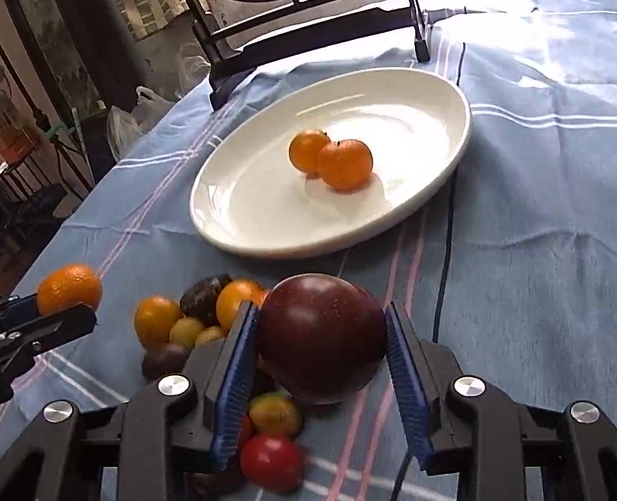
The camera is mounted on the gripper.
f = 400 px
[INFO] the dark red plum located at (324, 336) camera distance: 0.109 m
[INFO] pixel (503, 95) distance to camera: 0.332 m
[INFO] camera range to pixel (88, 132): 1.652 m
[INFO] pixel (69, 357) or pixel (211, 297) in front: pixel (211, 297)
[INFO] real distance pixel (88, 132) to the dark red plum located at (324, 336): 1.965 m
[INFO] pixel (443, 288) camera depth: 0.221 m
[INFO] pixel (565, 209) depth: 0.210 m
